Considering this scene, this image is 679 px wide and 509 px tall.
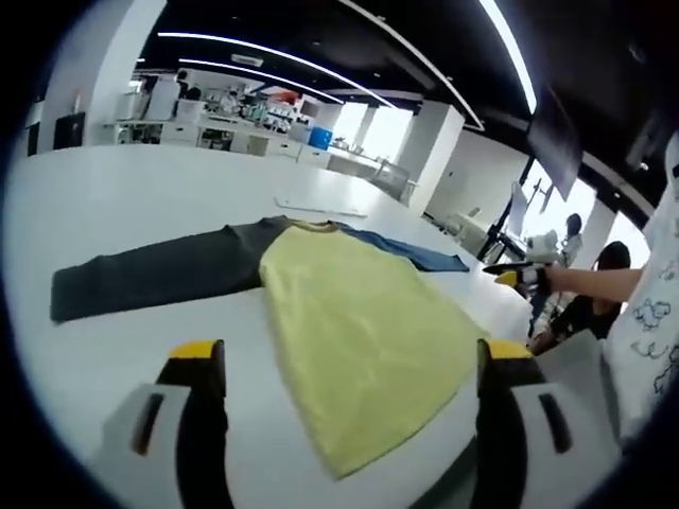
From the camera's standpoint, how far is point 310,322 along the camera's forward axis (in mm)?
246

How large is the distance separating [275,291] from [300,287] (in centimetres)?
4.0

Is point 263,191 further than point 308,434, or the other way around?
point 263,191

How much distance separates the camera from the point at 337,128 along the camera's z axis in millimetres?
6670

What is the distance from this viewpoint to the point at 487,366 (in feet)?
0.251

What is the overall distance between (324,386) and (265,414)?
0.064 metres

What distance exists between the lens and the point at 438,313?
1.198ft

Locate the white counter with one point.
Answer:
(127, 212)

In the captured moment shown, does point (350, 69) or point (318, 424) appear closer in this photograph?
point (318, 424)

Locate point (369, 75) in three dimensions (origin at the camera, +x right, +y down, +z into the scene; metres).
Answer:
(0.481, -3.977, 4.023)

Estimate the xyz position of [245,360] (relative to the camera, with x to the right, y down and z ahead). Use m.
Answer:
(-0.097, 0.106, 0.175)

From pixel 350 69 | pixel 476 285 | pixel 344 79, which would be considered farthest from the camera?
pixel 344 79

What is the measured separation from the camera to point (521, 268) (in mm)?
362

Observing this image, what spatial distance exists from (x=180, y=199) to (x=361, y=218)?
49.2 centimetres

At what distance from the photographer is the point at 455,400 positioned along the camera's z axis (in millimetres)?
205

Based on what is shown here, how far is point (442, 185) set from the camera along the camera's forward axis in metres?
5.058

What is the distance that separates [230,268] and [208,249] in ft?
0.179

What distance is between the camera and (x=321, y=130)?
257.1 cm
